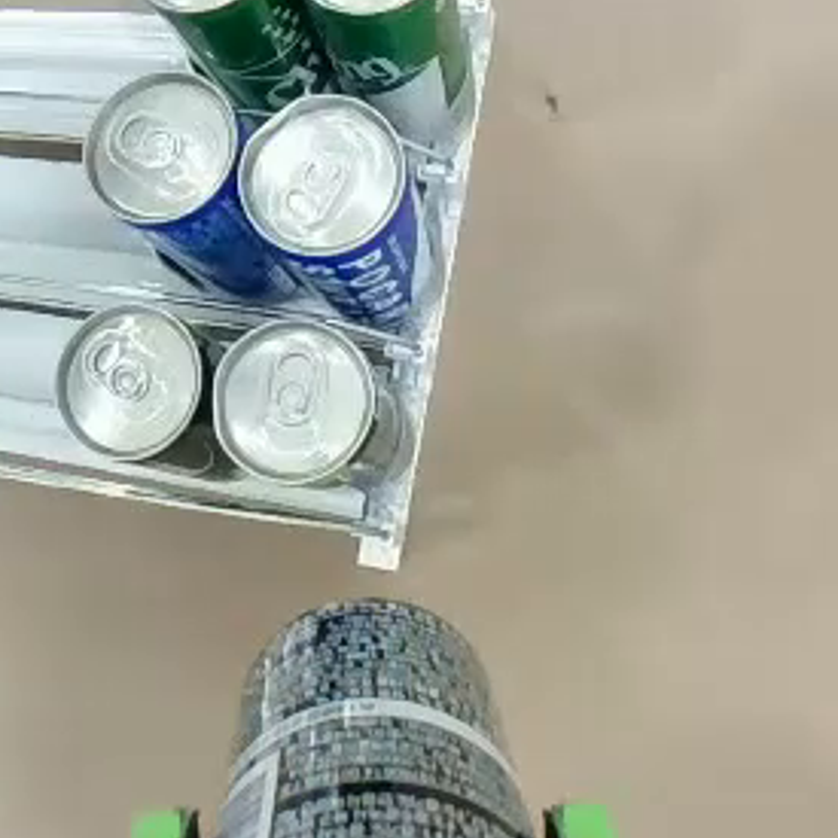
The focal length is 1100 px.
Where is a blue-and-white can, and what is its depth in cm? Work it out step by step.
Position in the image: (324, 175)
Edge pixels: (289, 268), (403, 153)
Size in pixels = √((403 - 289)² + (268 - 153)²) = 162 px
True size ≈ 4.9 cm
Distance from the camera = focal length × true size / size in pixels = 1100 × 4.9 / 162 = 33.3 cm
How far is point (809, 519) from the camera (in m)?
0.438
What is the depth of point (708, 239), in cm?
44.5
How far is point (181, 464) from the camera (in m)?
0.375
